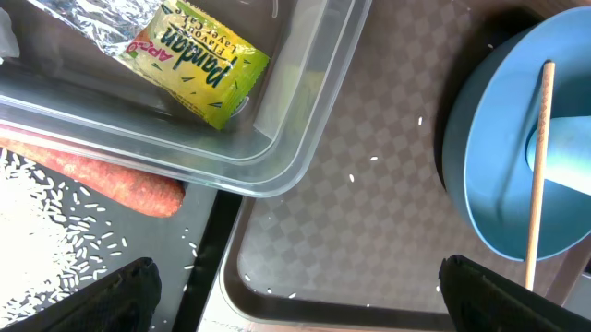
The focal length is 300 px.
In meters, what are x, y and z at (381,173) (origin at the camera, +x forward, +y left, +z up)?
(0.249, -0.070, -0.006)

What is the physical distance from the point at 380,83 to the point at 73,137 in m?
0.196

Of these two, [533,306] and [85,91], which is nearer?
[533,306]

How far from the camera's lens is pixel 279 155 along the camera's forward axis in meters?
0.138

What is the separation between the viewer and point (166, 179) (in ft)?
0.590

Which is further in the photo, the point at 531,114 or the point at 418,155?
the point at 531,114

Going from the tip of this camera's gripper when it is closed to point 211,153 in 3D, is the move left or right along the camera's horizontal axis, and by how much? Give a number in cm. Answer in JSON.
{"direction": "left", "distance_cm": 3.9}

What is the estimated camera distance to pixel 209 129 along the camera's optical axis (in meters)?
0.195

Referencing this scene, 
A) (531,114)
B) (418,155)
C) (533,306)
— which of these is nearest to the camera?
(533,306)

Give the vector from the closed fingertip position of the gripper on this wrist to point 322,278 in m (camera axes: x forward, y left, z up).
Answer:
(0.163, -0.023, -0.062)

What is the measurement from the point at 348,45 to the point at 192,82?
107 millimetres

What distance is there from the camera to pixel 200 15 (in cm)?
17.4

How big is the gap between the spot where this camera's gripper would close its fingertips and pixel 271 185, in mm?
42

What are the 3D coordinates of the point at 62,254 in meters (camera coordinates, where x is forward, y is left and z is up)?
(0.193, 0.153, -0.058)

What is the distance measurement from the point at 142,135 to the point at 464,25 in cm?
24.8

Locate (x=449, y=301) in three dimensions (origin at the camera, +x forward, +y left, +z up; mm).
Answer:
(91, -46, -41)

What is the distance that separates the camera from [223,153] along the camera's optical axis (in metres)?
0.146

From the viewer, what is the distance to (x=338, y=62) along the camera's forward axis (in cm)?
12.1

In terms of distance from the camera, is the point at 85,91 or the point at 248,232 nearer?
the point at 85,91

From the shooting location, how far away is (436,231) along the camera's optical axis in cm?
28.3

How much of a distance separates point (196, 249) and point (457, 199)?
0.693 ft

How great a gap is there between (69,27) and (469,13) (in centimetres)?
27.8

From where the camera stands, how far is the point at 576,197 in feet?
0.953

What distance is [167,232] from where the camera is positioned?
0.210m

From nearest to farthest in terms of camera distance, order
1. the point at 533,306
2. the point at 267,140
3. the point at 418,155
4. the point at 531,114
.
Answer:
the point at 533,306 < the point at 267,140 < the point at 418,155 < the point at 531,114

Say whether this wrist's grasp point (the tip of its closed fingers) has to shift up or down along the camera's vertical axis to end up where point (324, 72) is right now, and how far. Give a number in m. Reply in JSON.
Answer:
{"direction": "up", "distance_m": 0.072}

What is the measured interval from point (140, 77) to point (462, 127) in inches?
8.94
